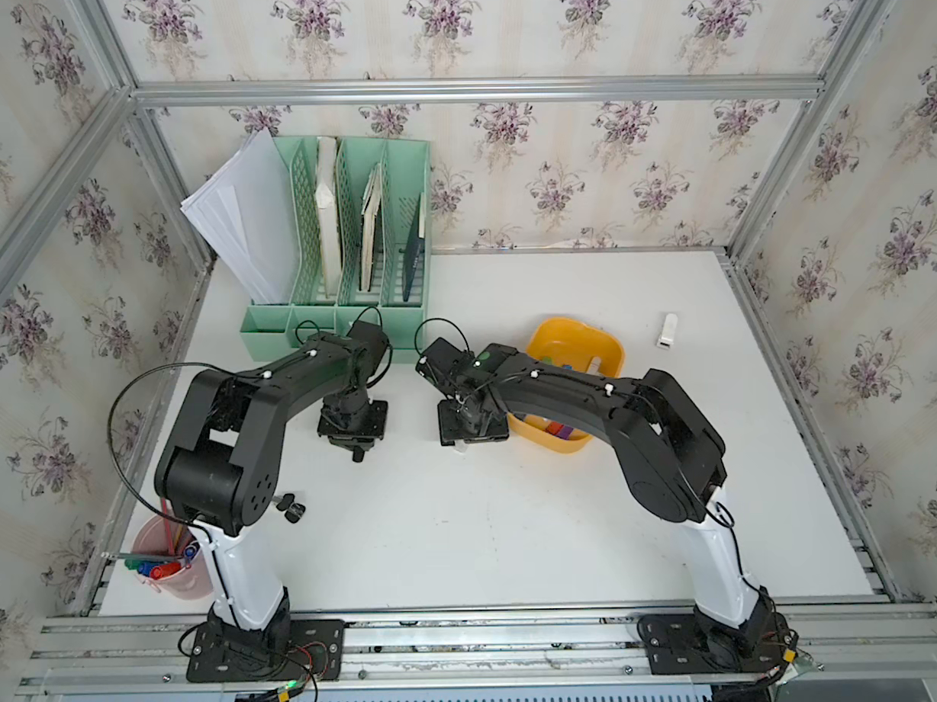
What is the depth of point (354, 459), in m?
0.923
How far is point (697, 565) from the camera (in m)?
0.612
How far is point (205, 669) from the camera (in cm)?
72.9
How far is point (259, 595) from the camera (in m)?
0.618
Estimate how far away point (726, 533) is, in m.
0.594
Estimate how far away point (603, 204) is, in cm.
119.5
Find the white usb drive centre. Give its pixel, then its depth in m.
(445, 460), 0.924 m
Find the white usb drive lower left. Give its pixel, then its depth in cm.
(349, 511), 89.8 cm
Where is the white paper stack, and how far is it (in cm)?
(249, 212), 96.5 cm
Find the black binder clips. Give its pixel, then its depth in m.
(294, 514), 0.857 m
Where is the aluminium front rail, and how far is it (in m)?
(426, 655), 0.752 m
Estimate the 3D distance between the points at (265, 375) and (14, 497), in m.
0.475
